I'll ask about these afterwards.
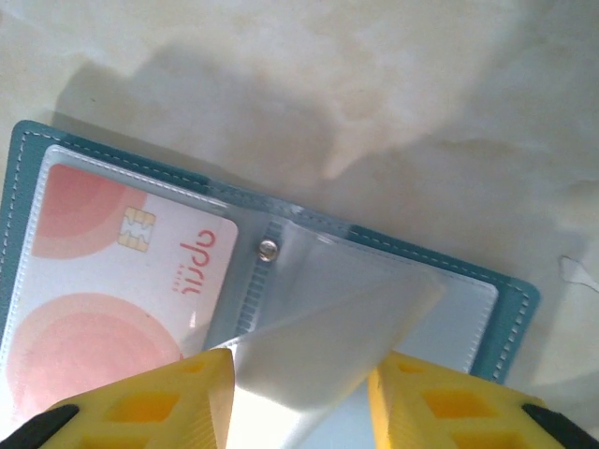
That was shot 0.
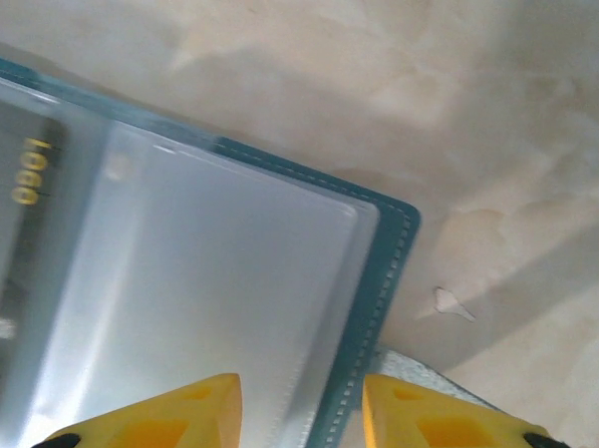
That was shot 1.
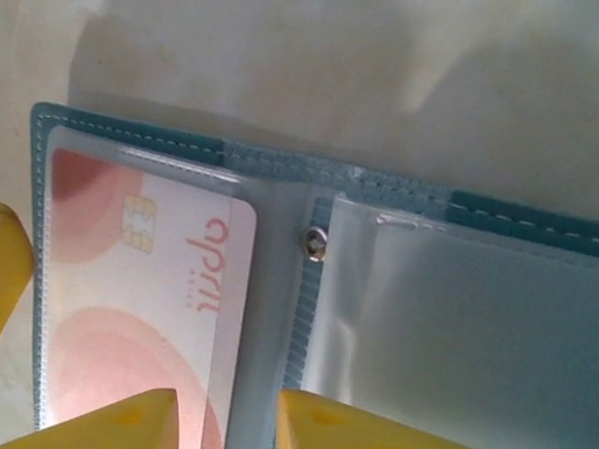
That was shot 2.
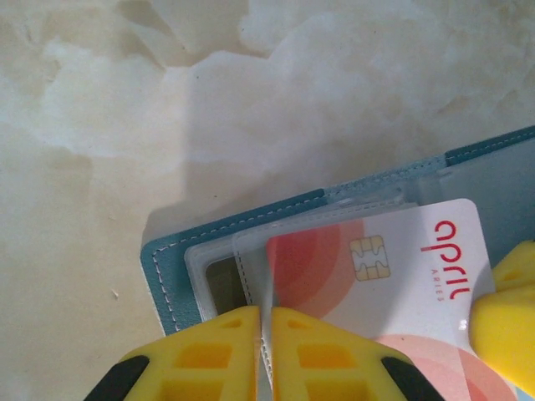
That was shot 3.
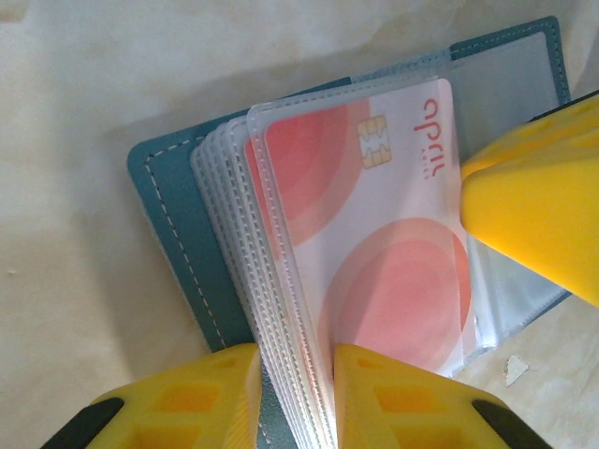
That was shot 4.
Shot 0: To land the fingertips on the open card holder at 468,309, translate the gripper 4.7 cm right, 0.7 cm up and 1.5 cm forward.
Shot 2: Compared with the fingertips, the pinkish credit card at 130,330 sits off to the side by 2.1 cm left.
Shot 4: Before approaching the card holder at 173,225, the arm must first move 2.8 cm left and 3.6 cm up.
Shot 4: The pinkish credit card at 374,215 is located 4.2 cm from the end effector's fingertips.
